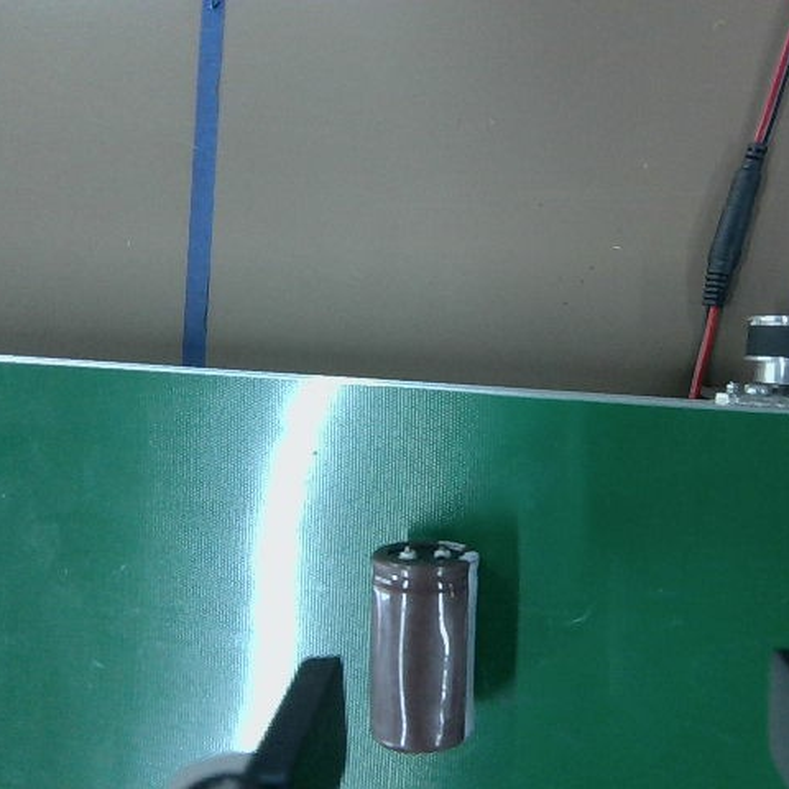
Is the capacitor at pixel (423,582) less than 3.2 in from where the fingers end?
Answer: yes
